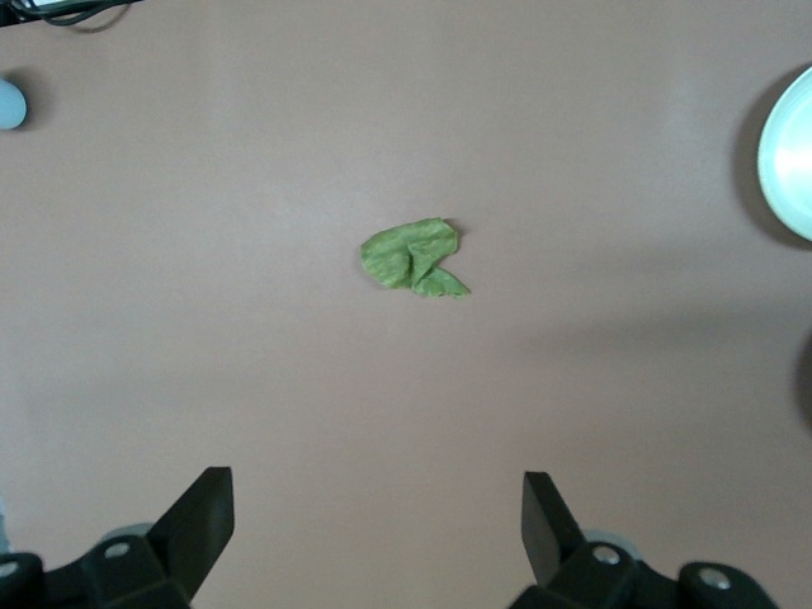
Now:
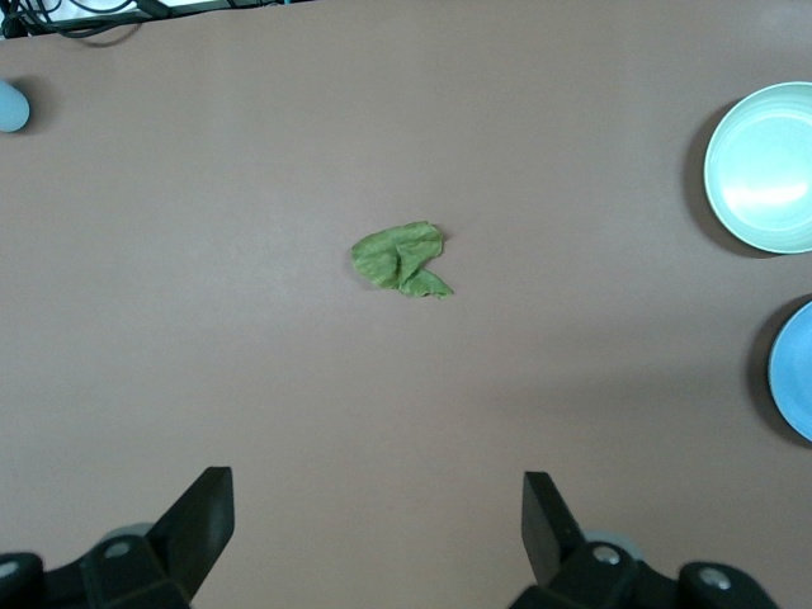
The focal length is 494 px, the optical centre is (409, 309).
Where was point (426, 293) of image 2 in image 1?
[441, 293]
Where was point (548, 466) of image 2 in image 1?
[571, 471]
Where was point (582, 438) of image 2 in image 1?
[608, 443]
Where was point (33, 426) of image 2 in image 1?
[61, 424]
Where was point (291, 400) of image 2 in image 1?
[305, 401]
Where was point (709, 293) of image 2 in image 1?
[757, 290]
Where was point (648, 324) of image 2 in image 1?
[685, 324]
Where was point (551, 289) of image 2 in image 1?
[577, 287]
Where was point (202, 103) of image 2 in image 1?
[199, 91]
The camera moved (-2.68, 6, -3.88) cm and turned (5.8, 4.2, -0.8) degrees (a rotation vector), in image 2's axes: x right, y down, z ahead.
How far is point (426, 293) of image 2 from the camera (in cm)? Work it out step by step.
Same point in image 1: (441, 293)
Lens distortion: small
With the camera's turn undone = (441, 293) rotated by (-5.8, -4.2, 0.8) degrees = (405, 343)
Disparity in y = 343 - 293 = 50 px
Pixels from centre = 343 - 309 = 34 px
Depth = (focal length * move down - pixels from centre * move ahead) / disparity = (494 * 6 - 34 * (-3.88)) / 50 = (2964 - (-131.92)) / 50 = 3095.92 / 50 = 61.9 cm
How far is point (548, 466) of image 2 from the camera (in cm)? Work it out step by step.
Same point in image 1: (571, 471)
Lens distortion: small
With the camera's turn undone = (571, 471) rotated by (-5.8, -4.2, 0.8) degrees = (535, 526)
Disparity in y = 526 - 466 = 60 px
Pixels from centre = 526 - 309 = 217 px
Depth = (focal length * move down - pixels from centre * move ahead) / disparity = (494 * 6 - 217 * (-3.88)) / 60 = (2964 - (-841.96)) / 60 = 3805.96 / 60 = 63.4 cm
